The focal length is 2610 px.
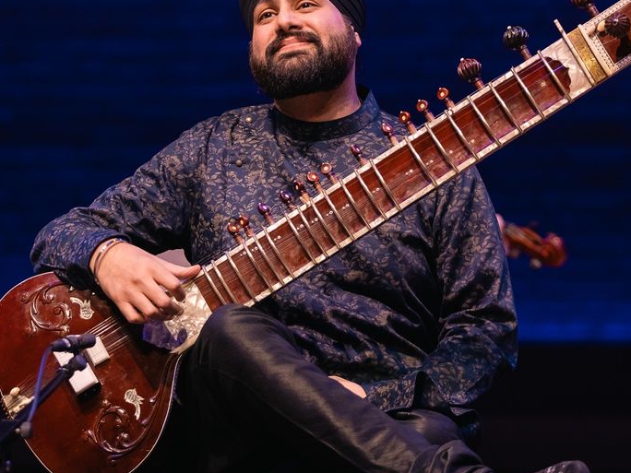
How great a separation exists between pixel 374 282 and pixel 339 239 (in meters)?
0.25

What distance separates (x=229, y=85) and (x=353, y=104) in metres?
3.48

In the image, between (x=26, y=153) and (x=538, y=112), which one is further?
(x=26, y=153)

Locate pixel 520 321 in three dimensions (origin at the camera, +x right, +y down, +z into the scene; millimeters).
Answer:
(733, 303, 9318)

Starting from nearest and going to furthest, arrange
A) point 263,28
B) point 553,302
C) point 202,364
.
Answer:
point 202,364
point 263,28
point 553,302

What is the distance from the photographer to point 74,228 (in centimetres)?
569

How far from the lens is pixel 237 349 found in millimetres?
4763

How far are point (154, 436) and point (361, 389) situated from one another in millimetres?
429

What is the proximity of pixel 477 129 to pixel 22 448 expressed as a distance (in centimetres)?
403

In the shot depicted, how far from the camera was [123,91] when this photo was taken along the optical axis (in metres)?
9.74

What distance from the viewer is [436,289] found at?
19.0ft

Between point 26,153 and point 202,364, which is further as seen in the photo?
point 26,153

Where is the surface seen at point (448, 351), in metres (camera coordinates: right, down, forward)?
(0.28, 0.24, 5.39)

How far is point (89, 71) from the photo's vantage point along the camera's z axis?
977 cm

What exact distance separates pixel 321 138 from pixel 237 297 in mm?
712

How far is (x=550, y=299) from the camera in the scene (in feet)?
30.8

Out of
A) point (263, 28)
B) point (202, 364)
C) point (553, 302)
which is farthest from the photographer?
point (553, 302)

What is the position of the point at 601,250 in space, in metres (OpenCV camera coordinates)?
(1.03, 0.05, 9.41)

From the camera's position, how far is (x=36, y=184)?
9800 mm

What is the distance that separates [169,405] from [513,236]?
3927 millimetres

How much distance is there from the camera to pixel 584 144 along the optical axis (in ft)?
31.2

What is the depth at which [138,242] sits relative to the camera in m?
6.03

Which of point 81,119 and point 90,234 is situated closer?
point 90,234
